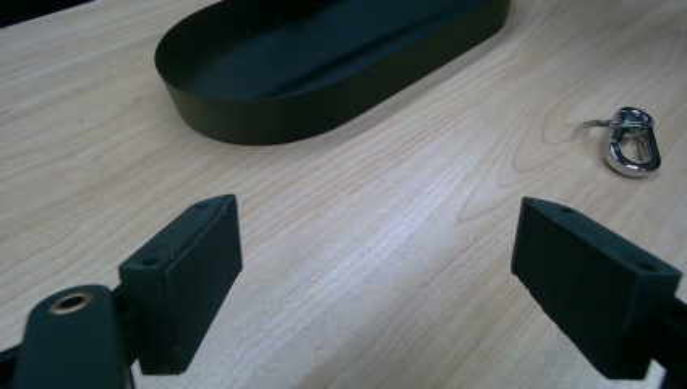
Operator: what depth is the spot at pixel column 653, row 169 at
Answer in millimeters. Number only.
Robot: 167
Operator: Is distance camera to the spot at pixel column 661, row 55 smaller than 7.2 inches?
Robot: nope
